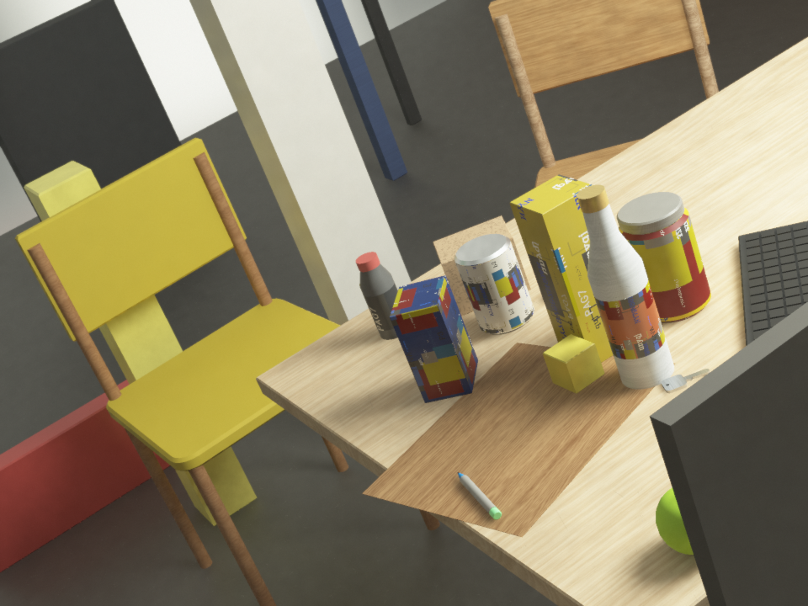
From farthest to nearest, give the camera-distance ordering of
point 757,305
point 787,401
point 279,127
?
point 279,127 → point 757,305 → point 787,401

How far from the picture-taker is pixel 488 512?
1.27 meters

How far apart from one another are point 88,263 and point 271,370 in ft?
2.91

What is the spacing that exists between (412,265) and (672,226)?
7.687ft

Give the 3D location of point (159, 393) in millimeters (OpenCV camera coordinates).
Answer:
(-489, 181, 2503)

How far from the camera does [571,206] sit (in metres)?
1.37

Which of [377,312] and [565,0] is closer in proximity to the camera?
[377,312]

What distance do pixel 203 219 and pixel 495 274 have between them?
3.863ft

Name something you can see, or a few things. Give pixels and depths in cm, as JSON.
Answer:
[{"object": "bottle", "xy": [624, 297], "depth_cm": 131.5}, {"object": "cube", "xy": [573, 364], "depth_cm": 139.3}]

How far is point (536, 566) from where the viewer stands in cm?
117.9

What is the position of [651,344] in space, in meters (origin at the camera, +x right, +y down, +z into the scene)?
(0.267, 0.045, 1.344)

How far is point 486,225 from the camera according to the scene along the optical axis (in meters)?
1.69

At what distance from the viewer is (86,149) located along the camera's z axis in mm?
4319

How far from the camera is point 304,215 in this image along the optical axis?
8.590 feet

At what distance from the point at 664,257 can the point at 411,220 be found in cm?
263.8

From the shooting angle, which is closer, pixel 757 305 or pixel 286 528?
pixel 757 305

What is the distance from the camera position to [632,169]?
6.167 ft

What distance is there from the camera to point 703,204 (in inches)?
66.88
